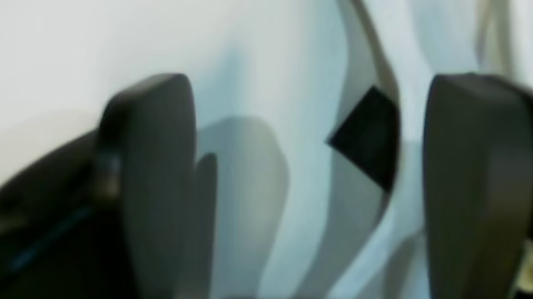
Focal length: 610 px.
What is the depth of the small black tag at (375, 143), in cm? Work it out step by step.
Physical span ≈ 1.9 cm
Edges: (357, 166), (398, 115)
Span in pixels = √((398 - 357)² + (166 - 115)²) = 65 px
Depth = focal length × physical span / span in pixels = 610 × 1.9 / 65 = 17.8 cm
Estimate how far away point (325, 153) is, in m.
0.166
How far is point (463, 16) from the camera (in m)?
0.178
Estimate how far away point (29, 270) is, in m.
0.072
